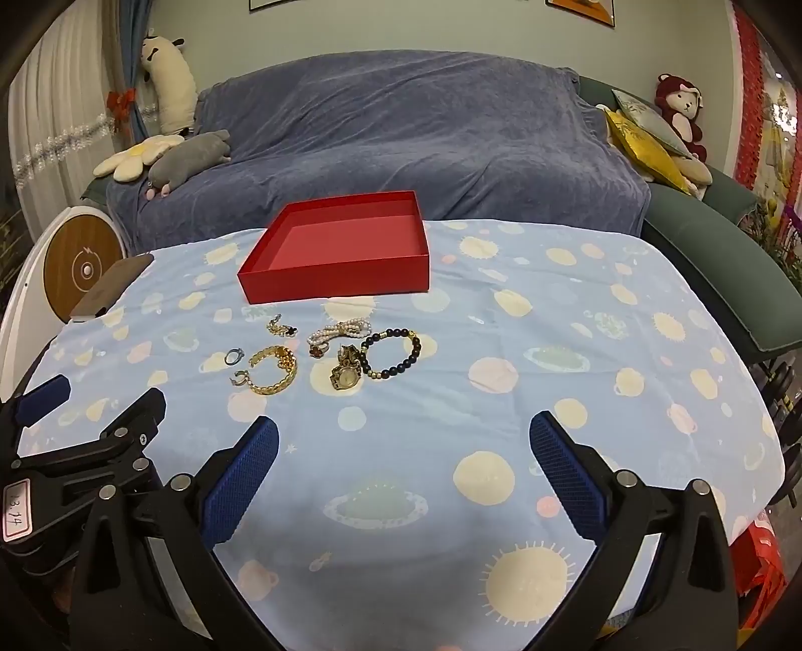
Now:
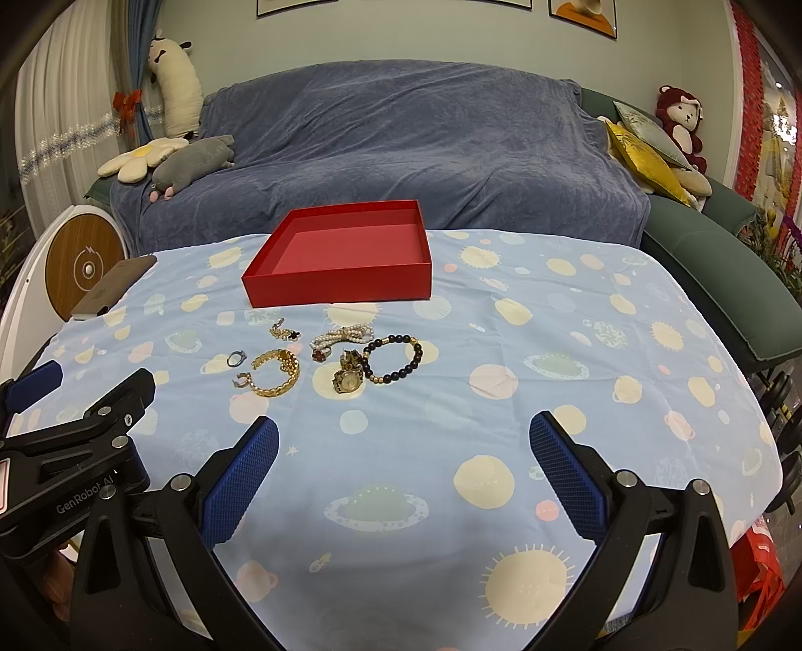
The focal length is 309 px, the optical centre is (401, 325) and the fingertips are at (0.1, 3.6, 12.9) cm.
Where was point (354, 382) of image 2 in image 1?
[352, 378]
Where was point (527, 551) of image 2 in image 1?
[528, 548]
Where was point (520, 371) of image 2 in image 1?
[520, 364]
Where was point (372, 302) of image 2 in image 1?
[370, 296]
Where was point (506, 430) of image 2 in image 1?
[506, 425]
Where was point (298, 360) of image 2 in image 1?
[296, 357]
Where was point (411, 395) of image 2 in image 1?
[410, 391]
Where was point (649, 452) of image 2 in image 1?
[651, 446]
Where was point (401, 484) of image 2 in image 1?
[400, 481]
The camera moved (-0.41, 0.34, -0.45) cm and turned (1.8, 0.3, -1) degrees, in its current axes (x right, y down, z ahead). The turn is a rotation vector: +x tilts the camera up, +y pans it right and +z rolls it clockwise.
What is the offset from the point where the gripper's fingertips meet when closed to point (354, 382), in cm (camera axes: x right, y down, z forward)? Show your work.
Match in image 1: (352, 378)
Lens distortion: small
Without the rotation = (352, 378) rotated by (-1.8, -0.3, 1) degrees = (349, 387)
Parallax in x = 349 − 354 = -5 px, too small to triangulate
Depth ≈ 28.8 cm
Right of the camera ≈ -4.5 cm
Down from the camera ≈ 5.5 cm
From the fingertips = (right, down, depth) − fingertips = (-4.5, 5.5, 28.8) − (0.1, 3.6, 12.9) = (-4.6, 1.9, 15.9) cm
Would the fingertips close on that exact spot? no
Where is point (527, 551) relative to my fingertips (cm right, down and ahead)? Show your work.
Match in image 1: (528, 548)
Lens distortion: large, but it has little effect on this depth
Without the rotation = (528, 548) rotated by (-1.8, -0.3, 1) degrees = (525, 565)
Parallax in y = 565 − 551 = 14 px
Pixels from centre = 565 − 325 = 240 px
Depth = (focal length × move down − pixels from centre × move ahead) ÷ parallax = (309 × 0.34 − 240 × (-0.45)) ÷ 14 = (105.06 − (-108)) ÷ 14 = 213.06 ÷ 14 = 15.2 cm
Right of the camera ≈ 8.4 cm
Down from the camera ≈ 15.1 cm
From the fingertips = (right, down, depth) − fingertips = (8.4, 15.1, 15.2) − (0.1, 3.6, 12.9) = (8.3, 11.5, 2.3) cm
Would the fingertips close on that exact spot? no
